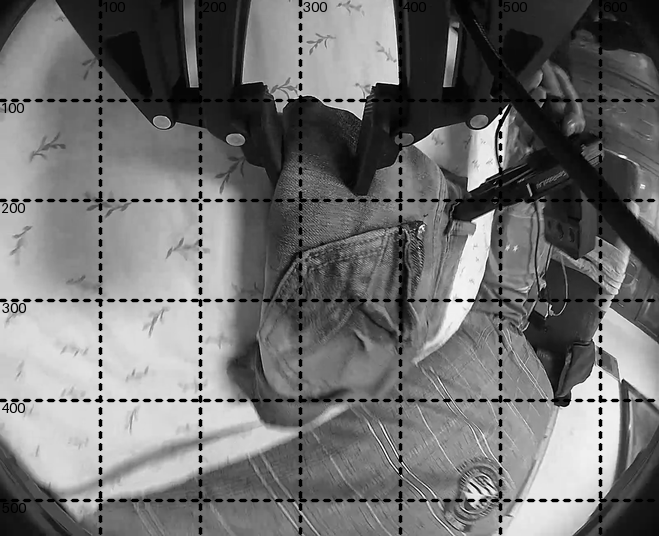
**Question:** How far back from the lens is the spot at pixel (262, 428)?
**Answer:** 217mm

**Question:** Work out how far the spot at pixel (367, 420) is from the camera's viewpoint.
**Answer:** 284mm

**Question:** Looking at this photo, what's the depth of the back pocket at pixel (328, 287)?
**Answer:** 121mm

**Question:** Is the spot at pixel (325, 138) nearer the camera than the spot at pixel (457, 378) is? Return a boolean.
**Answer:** True

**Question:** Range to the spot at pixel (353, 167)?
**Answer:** 111mm

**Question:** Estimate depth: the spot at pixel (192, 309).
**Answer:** 140mm

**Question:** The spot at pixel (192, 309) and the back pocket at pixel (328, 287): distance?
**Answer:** 88mm

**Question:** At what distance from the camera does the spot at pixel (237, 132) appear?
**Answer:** 73mm

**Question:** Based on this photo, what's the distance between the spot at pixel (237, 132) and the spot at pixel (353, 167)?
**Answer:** 56mm

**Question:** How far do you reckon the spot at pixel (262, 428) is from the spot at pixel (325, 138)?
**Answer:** 270mm

